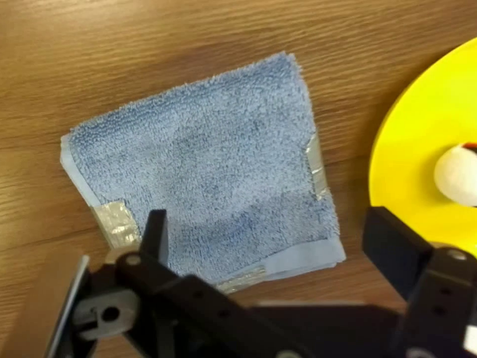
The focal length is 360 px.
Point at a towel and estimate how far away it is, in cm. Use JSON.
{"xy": [195, 153], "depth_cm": 25.9}
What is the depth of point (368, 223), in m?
0.158
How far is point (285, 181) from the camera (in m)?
0.265
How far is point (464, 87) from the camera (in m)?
0.251
